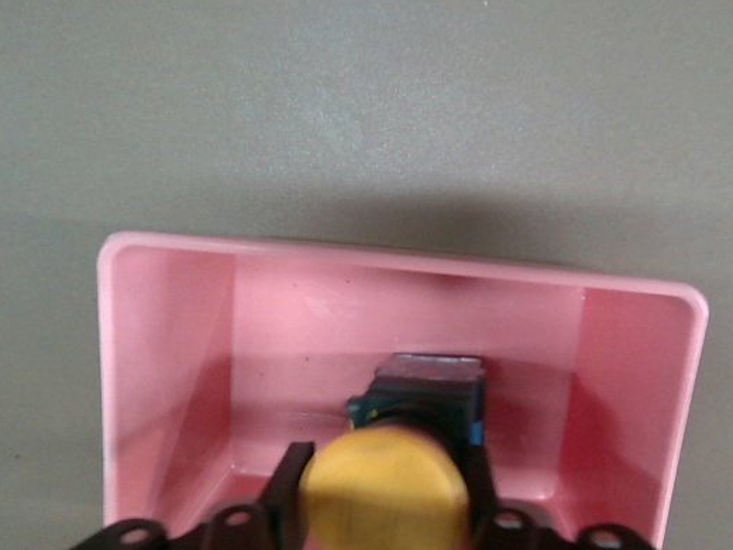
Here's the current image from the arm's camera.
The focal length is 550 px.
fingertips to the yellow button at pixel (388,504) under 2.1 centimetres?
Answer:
No.
